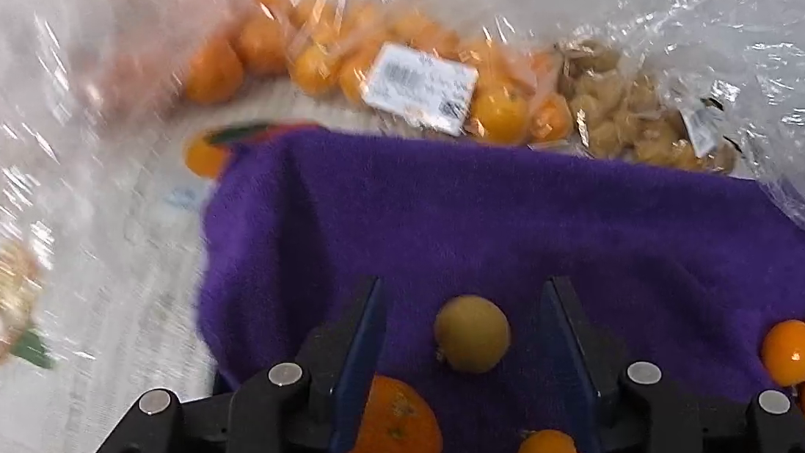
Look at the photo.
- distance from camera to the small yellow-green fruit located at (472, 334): 15 cm
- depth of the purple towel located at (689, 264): 21 cm
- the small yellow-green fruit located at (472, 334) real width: 3 cm
